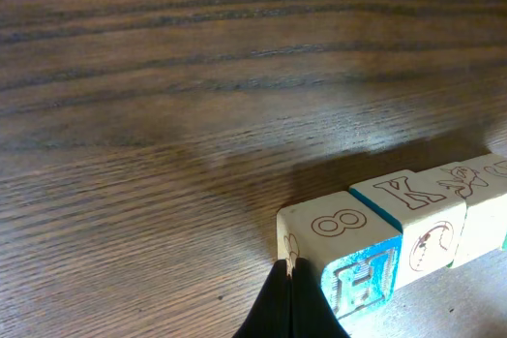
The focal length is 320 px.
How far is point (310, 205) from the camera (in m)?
0.112
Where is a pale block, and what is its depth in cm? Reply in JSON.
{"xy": [490, 197], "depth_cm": 11.6}
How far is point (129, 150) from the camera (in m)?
0.082
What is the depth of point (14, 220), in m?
0.076
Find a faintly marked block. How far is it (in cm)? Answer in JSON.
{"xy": [333, 232], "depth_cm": 9.8}
